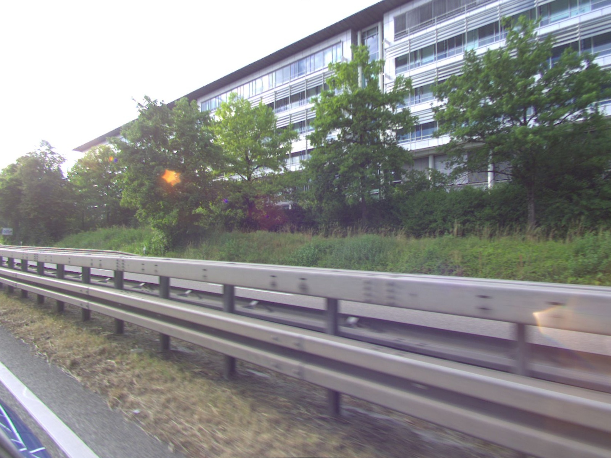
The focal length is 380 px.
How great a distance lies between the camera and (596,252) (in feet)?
40.7

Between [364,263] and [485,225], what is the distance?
25.3 feet

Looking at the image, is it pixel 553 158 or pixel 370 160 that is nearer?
pixel 553 158

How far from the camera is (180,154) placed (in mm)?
28446

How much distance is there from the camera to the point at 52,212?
5146 cm

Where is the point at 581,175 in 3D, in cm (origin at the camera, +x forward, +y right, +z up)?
(2069, 1509, 284)

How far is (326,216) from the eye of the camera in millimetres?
30145

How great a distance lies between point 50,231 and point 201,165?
37.1 meters

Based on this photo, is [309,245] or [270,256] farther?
[270,256]

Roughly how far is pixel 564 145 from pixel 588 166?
188 inches

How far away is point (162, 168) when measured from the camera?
87.0 feet

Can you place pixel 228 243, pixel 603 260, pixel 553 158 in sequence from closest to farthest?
pixel 603 260
pixel 553 158
pixel 228 243

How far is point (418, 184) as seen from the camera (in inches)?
1129

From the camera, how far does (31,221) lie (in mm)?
55641

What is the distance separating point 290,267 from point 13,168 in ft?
175

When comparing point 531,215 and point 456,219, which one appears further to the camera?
point 456,219

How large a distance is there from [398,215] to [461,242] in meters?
7.86

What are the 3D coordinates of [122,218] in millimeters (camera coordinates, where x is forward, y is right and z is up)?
(54705, -26164, 1480)

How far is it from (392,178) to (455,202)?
4023mm

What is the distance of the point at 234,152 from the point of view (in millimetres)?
31864

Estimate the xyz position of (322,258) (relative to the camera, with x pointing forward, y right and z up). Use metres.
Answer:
(19.36, 0.87, -1.45)

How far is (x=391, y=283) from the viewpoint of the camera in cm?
1540

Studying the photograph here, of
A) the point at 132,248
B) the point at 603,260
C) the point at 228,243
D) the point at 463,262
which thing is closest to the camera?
the point at 603,260
